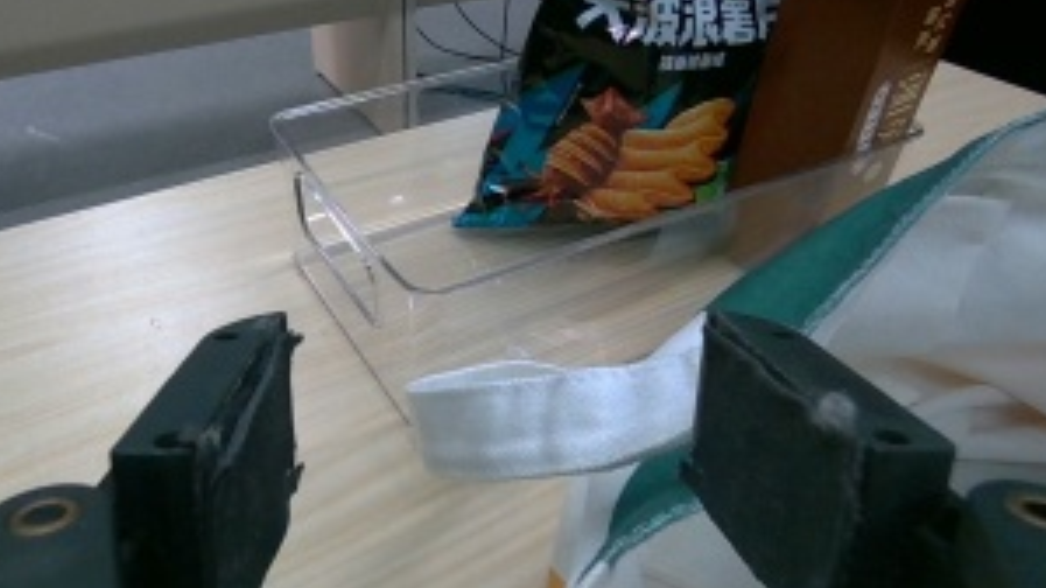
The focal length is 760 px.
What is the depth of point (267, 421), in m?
0.084
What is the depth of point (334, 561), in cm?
25.8
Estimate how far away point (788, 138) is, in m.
0.332
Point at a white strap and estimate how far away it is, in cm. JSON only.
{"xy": [512, 418], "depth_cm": 18.0}
